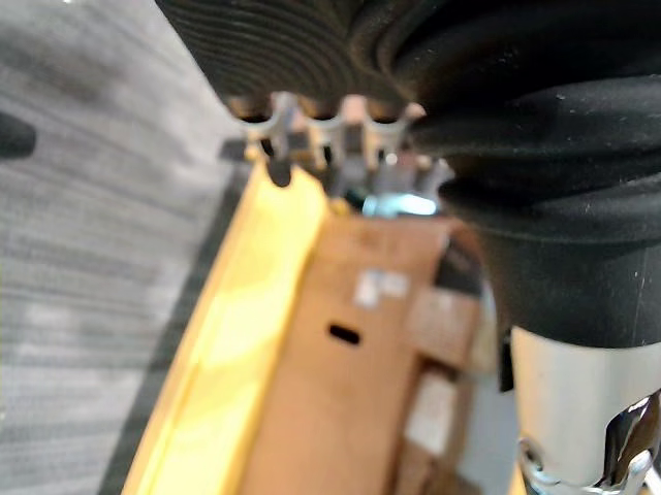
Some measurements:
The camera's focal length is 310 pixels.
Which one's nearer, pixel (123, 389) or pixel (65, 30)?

Should be pixel (65, 30).

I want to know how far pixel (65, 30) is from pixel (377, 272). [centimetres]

approx 60.9 cm

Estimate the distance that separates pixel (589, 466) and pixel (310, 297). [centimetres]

About 51.3 cm.

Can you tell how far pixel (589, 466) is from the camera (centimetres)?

Somewhere near 9.5 cm.

